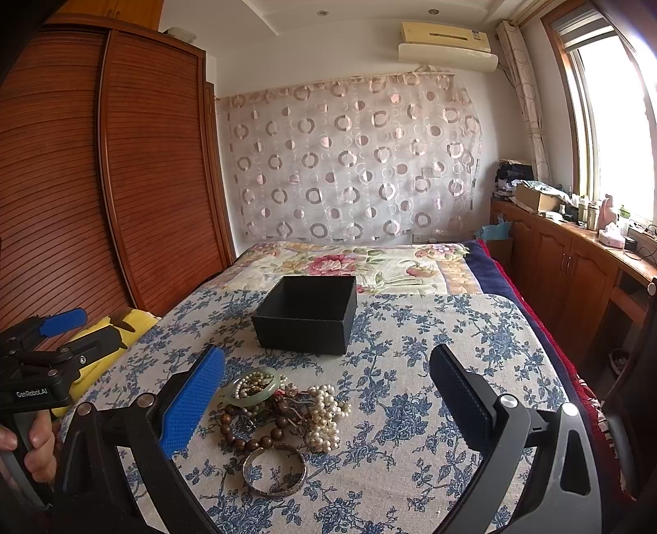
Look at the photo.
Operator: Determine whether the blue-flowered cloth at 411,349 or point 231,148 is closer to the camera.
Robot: blue-flowered cloth at 411,349
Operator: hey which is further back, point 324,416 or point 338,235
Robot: point 338,235
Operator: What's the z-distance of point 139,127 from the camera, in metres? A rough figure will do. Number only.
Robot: 0.7
